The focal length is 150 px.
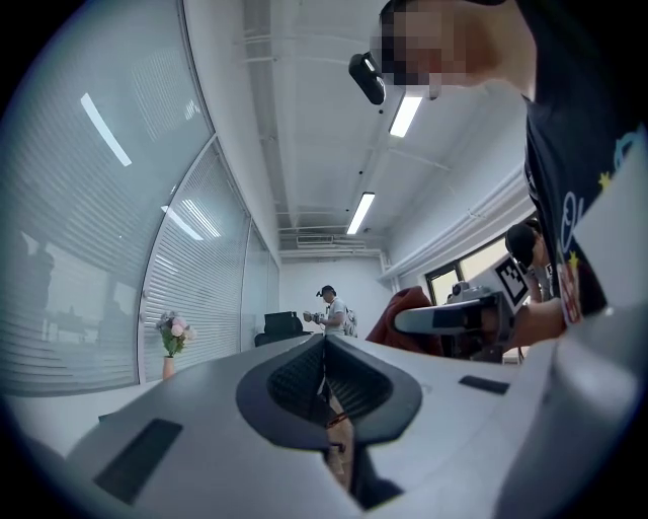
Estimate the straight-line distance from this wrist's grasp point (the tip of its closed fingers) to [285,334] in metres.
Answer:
1.422

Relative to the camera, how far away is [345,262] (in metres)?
4.103

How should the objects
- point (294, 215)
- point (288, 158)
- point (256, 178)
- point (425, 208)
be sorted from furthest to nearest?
1. point (294, 215)
2. point (425, 208)
3. point (288, 158)
4. point (256, 178)

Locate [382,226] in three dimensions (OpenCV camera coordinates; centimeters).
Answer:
(149.2, -85.5, 367.2)

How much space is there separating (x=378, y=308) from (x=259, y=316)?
2.836 m

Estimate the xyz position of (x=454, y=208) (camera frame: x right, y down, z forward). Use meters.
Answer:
(2.125, -0.846, 1.966)

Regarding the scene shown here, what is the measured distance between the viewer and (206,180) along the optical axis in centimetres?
82.9

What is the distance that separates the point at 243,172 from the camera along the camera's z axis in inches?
56.28

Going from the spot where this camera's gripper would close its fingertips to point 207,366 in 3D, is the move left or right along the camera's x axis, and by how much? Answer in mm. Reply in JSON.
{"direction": "left", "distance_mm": 68}

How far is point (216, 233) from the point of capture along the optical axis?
3.339 ft

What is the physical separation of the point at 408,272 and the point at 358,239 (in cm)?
148.4

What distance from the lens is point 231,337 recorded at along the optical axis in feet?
3.687

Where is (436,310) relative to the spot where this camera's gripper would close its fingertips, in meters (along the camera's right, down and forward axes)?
(0.104, -0.004, 0.016)

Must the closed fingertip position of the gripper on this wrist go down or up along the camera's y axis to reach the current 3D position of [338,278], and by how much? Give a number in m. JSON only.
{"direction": "down", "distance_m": 0.407}

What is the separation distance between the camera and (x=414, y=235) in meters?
2.961

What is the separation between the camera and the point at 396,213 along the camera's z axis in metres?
3.233

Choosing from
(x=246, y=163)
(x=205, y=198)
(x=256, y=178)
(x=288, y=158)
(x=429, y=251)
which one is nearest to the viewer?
(x=205, y=198)

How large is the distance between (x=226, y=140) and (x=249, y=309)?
1708 mm

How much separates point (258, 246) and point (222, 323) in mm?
1289

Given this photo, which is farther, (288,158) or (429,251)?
(429,251)

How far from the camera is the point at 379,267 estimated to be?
4.131m

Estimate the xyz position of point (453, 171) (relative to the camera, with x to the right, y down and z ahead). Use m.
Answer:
(2.147, -1.465, 1.863)

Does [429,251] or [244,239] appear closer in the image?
[244,239]

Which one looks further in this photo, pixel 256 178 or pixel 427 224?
pixel 427 224

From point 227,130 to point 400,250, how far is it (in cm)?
377.3

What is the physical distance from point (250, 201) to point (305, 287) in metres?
2.450

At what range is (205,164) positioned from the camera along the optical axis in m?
0.783
